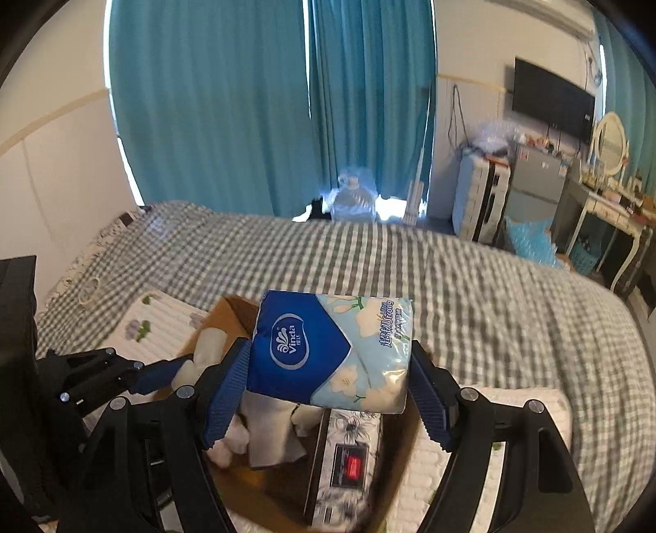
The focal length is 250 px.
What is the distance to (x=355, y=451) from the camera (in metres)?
0.16

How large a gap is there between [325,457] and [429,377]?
13.3cm

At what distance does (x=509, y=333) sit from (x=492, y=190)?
1334mm

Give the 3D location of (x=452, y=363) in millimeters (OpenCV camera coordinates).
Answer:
(159, 113, 280)

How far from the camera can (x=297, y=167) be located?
5.578ft

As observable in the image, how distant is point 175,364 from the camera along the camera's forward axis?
145 mm

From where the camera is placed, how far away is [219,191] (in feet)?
3.65

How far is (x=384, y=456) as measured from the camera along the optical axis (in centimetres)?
16.1

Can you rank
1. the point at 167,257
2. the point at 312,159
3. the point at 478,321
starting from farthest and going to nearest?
the point at 312,159 → the point at 167,257 → the point at 478,321

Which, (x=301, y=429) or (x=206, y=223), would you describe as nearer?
(x=301, y=429)

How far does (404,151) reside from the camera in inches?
68.62

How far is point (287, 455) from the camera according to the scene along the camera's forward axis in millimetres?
208

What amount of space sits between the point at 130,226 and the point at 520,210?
6.459 ft

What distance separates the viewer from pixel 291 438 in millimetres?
224

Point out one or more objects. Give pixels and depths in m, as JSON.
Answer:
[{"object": "bed", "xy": [492, 295], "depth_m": 0.338}, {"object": "flowered tissue pack", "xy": [331, 352], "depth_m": 0.102}]

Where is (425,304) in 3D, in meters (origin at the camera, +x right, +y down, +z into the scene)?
(0.140, 0.042, 0.338)

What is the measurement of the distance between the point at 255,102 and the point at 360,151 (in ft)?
3.34

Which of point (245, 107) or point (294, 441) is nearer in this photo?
point (294, 441)
